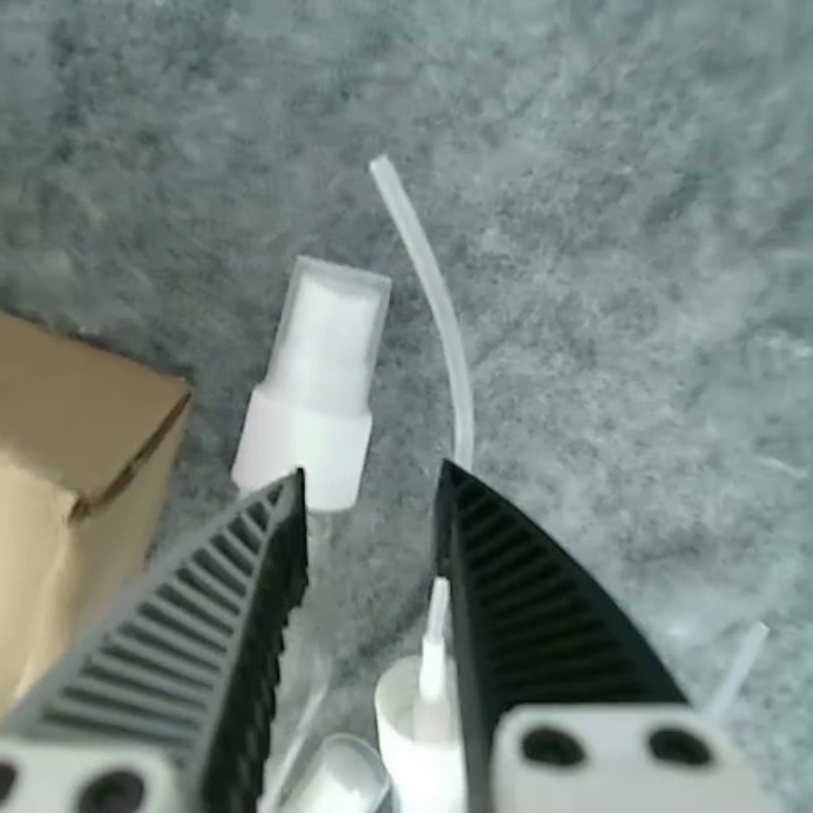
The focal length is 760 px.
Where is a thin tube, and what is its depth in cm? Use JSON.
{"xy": [387, 182], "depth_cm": 13.8}
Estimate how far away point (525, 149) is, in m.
0.14
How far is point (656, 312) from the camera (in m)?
0.14
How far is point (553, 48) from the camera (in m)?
0.13
